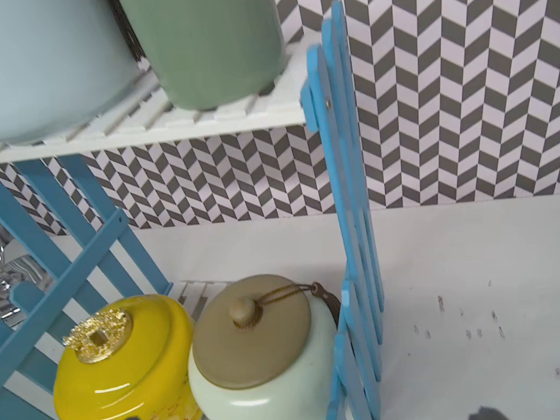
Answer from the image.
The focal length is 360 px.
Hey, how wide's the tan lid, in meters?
0.091 m.
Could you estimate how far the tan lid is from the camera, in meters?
0.269 m.
